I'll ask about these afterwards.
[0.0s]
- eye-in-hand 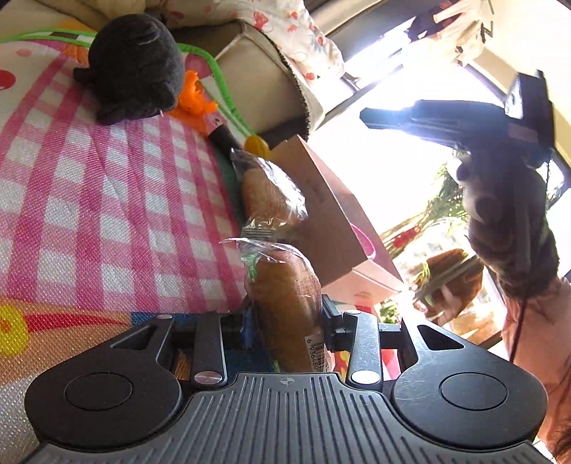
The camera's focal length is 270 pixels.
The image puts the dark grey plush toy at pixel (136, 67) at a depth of 127 mm.
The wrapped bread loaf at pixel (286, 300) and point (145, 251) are 78 mm apart.
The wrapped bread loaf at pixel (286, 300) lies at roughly 120 mm from the camera.
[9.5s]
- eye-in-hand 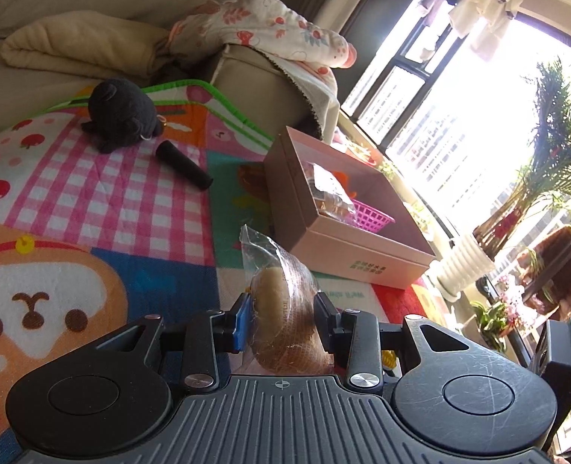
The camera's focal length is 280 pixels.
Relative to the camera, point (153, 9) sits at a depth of 661 mm.
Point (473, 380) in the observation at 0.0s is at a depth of 51 mm.
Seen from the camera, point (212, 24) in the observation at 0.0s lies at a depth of 334 mm.
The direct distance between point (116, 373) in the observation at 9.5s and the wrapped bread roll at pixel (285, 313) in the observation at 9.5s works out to 79 mm.
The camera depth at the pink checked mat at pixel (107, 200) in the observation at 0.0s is 120 mm.
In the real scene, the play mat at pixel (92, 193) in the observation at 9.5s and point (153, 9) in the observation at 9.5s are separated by 901 mm, point to point.
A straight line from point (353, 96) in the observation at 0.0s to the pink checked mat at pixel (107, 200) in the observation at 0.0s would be 2962 mm long.
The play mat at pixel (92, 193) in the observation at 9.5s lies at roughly 214 mm from the camera.
